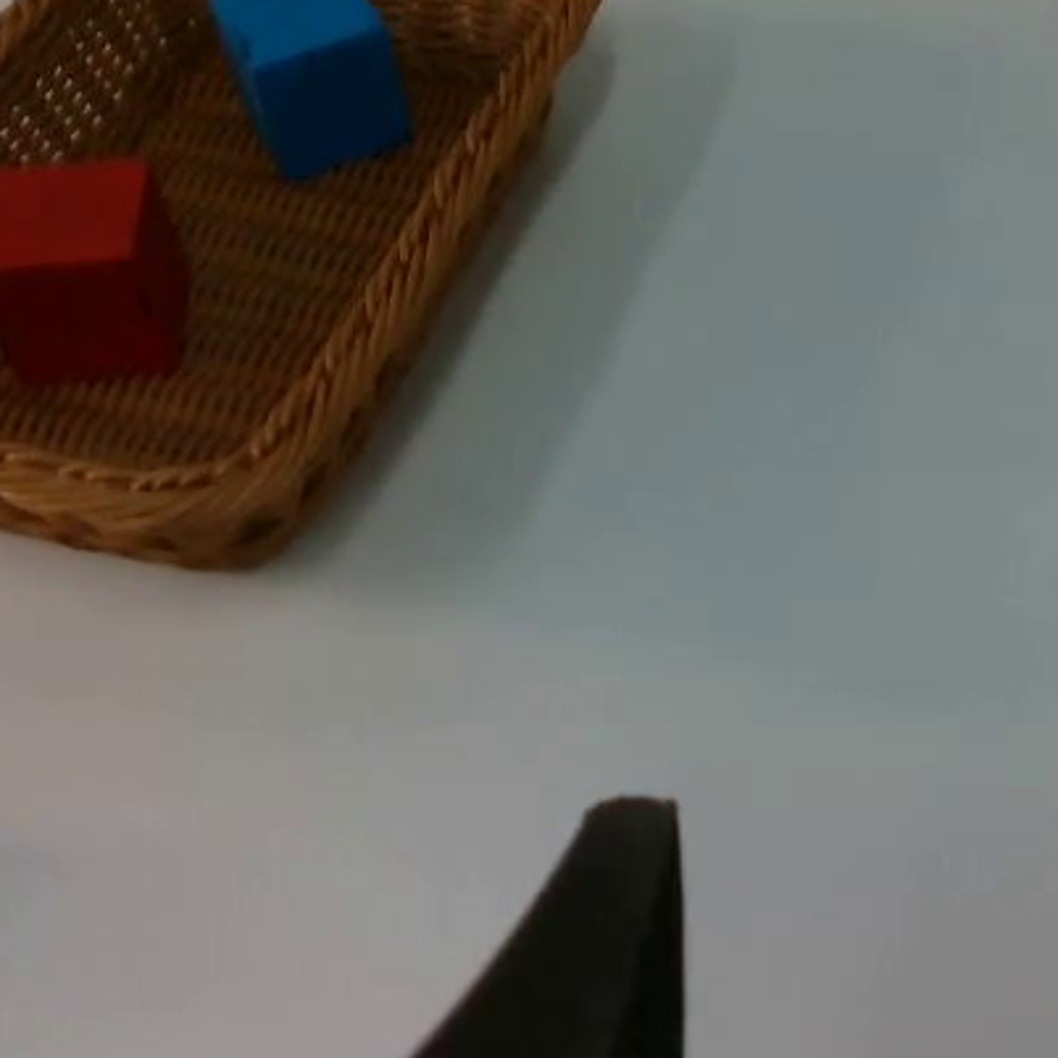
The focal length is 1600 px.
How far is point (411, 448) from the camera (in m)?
0.514
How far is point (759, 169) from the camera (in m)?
0.600
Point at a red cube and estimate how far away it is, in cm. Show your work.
Position in the image: (75, 256)
Endpoints: (67, 166), (87, 378)
Size in the image = √((87 - 67)² + (378 - 166)²) = 213 px
Physical size ≈ 6.7 cm
Depth = focal length · physical size / size in the image = 1600 · 6.7 / 213 = 50.3 cm
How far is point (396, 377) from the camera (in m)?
0.513
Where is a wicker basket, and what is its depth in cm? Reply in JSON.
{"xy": [290, 285], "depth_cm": 54.9}
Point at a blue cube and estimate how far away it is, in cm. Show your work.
Position in the image: (309, 46)
Endpoints: (243, 91), (391, 37)
Size in the image = √((391 - 243)² + (91 - 37)²) = 158 px
Physical size ≈ 5.3 cm
Depth = focal length · physical size / size in the image = 1600 · 5.3 / 158 = 53.7 cm
